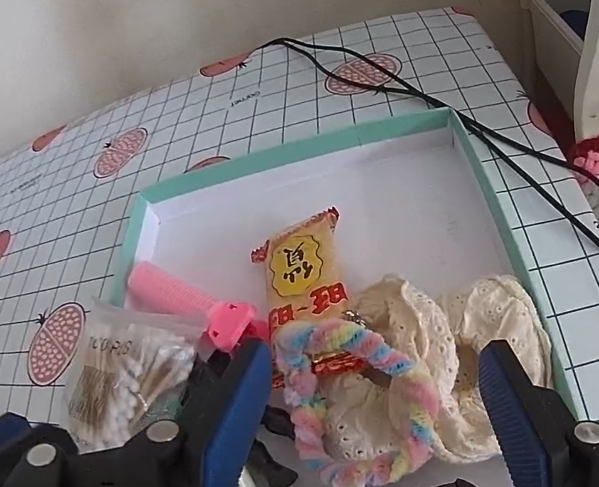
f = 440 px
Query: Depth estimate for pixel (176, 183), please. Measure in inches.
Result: 12.1 inches
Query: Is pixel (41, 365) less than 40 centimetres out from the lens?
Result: yes
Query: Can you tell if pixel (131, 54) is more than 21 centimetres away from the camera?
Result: yes
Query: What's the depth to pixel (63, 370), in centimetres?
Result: 27.6 centimetres
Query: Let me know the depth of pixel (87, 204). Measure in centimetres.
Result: 39.2 centimetres
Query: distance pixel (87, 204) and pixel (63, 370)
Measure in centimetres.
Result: 17.5 centimetres
